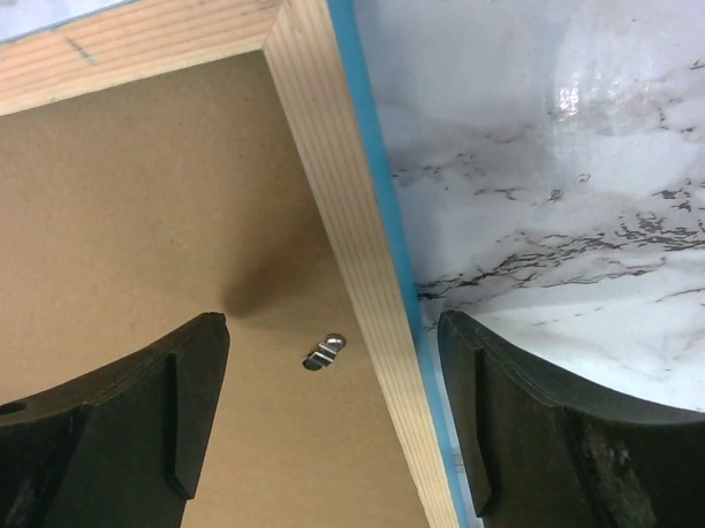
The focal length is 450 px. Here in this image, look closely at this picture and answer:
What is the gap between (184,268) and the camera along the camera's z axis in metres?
0.151

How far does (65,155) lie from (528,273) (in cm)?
14.4

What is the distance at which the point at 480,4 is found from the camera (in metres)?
0.096

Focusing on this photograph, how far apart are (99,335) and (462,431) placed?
0.469 feet

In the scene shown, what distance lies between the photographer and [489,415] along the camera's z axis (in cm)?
10.0

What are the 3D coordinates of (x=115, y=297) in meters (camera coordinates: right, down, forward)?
(-0.087, 0.012, 0.165)

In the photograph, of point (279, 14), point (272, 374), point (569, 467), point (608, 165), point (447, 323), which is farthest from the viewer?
point (272, 374)

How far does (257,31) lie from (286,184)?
0.138ft

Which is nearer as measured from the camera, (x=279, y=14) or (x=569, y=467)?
(x=569, y=467)

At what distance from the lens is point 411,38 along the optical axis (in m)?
0.103

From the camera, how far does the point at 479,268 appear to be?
0.462 feet

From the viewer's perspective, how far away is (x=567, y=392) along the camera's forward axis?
0.080 m

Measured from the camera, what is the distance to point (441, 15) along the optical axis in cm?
9.9

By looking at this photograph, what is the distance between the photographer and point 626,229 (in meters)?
0.124

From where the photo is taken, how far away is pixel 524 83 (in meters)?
0.105

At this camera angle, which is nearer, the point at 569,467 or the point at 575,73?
the point at 569,467

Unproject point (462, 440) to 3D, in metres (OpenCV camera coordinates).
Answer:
(0.030, 0.049, 0.124)

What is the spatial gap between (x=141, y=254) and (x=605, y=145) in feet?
0.464

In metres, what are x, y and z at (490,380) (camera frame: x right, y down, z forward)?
(0.030, 0.026, 0.100)

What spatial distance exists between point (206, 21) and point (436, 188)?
69mm

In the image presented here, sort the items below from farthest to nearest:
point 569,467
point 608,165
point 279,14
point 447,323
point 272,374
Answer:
point 272,374
point 447,323
point 608,165
point 279,14
point 569,467

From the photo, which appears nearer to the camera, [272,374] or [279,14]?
[279,14]
